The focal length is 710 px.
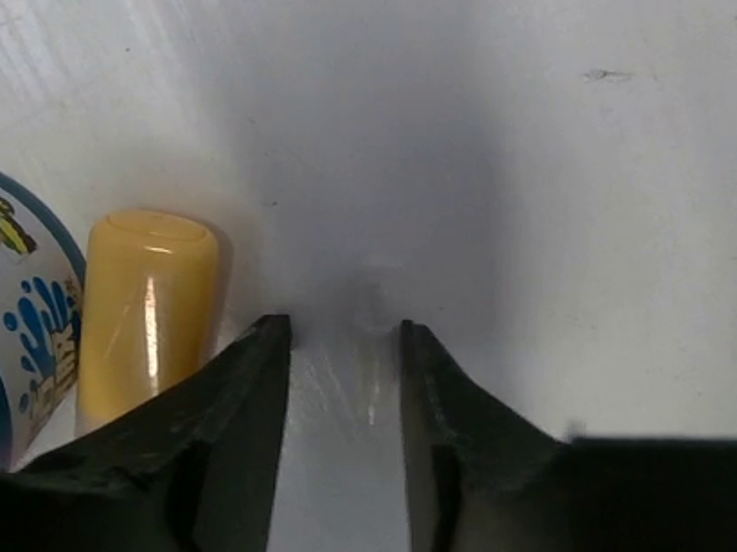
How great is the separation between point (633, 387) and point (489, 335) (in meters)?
0.036

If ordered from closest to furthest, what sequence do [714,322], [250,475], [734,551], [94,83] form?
[734,551] → [250,475] → [94,83] → [714,322]

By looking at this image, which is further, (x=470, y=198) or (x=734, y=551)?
(x=470, y=198)

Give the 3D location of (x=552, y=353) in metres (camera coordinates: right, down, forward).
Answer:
(0.040, 0.017, 0.155)

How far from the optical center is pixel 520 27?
0.131 m

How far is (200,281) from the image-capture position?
13.1 cm

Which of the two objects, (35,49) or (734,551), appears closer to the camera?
(734,551)

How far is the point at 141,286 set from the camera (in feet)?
0.415

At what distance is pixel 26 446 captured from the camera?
0.120 m

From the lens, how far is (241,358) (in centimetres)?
11.6

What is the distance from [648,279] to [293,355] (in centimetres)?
7.7

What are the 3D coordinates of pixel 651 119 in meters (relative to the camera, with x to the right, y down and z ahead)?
(0.056, -0.031, 0.137)

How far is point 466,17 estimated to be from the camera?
0.425 feet

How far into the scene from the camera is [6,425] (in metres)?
0.109

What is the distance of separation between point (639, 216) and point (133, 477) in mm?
114

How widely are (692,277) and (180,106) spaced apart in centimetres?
11.1

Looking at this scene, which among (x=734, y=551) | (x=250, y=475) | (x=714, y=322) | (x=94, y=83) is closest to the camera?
(x=734, y=551)

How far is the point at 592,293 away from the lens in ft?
0.493

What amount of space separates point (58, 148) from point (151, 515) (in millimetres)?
96

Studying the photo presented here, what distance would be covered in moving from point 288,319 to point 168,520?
81 mm

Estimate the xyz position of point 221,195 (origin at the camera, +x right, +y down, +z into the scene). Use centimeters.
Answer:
(-2.9, -1.6, 14.0)

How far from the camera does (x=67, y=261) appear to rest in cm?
13.6

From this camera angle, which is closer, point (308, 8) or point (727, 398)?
point (308, 8)
